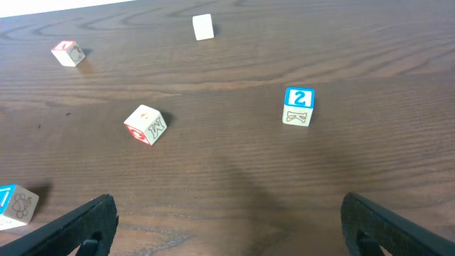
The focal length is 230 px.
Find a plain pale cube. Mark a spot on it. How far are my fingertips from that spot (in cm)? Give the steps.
Where the fingertips would meet: pixel (224, 211), depth: about 9.5 cm
Plain pale cube: pixel (202, 25), depth: about 38.6 cm
Ahead = object depth - fingertip depth = 38.6 - 9.5 = 29.1 cm
Right of the fingertips: about -3.7 cm
Down from the fingertips: about -20.4 cm
Distance = sqrt(ahead^2 + right^2 + down^2) = sqrt(29.1^2 + (-3.7)^2 + (-20.4)^2) = 35.7 cm
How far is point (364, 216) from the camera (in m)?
0.08
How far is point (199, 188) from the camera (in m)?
0.23
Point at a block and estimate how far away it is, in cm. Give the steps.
Pixel: (18, 199)
Edge pixels: (19, 185), (19, 225)
Size in the image = 225 - 185 = 40 px
True size: about 3.8 cm
Distance from the camera = focal length * true size / size in the image = 230 * 3.8 / 40 = 21.9 cm
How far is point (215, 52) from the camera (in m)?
0.37
